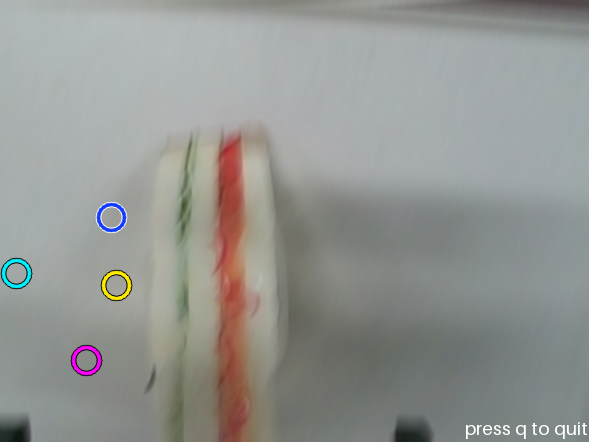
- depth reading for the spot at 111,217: 29.0 cm
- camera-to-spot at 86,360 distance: 30.6 cm
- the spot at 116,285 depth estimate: 29.8 cm
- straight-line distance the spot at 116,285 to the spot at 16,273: 5.0 cm
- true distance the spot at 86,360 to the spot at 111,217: 7.7 cm
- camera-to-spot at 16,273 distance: 29.5 cm
